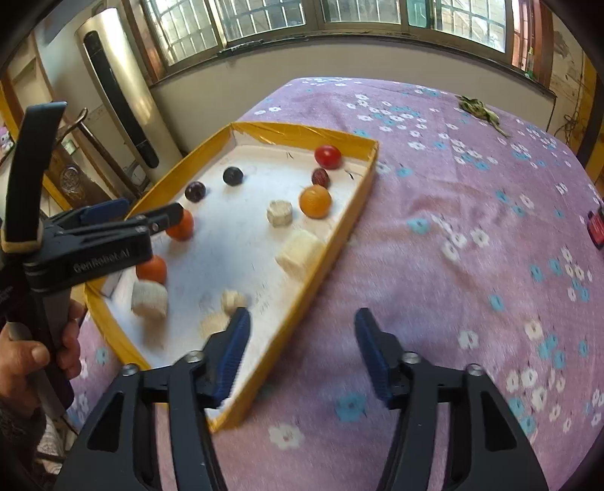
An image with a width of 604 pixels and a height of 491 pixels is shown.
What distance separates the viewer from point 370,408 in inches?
5.16

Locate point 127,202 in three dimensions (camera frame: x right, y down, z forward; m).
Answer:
(-0.180, -0.052, 0.189)

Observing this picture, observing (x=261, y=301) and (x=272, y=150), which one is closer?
(x=261, y=301)

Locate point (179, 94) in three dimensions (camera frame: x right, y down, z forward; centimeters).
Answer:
(-91.7, -119.8, 128.8)

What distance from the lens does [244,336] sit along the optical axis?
0.341ft

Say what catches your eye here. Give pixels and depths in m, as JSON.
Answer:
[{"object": "tray", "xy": [341, 223], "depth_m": 0.179}]

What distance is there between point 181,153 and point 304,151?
6.745 feet

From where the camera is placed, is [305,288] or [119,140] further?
[119,140]

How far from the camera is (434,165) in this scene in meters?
0.253

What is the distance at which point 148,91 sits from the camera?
3.775ft

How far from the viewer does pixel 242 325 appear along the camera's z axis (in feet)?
0.336

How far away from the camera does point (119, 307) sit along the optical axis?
20.1cm

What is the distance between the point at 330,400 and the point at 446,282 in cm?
13.5

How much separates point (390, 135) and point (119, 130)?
188.5cm

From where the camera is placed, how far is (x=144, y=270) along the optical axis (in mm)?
189

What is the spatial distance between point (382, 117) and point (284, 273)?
0.334 meters

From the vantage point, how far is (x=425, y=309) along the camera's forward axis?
163 millimetres

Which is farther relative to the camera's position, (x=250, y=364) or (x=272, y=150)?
(x=272, y=150)
